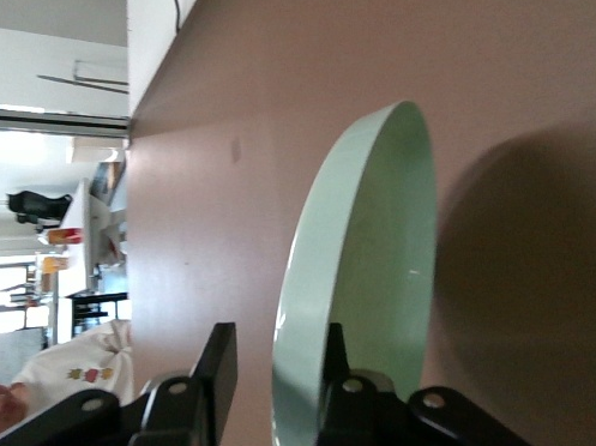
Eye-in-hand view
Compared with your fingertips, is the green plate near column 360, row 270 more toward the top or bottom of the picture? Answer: Top
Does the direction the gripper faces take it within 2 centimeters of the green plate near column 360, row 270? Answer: Nope
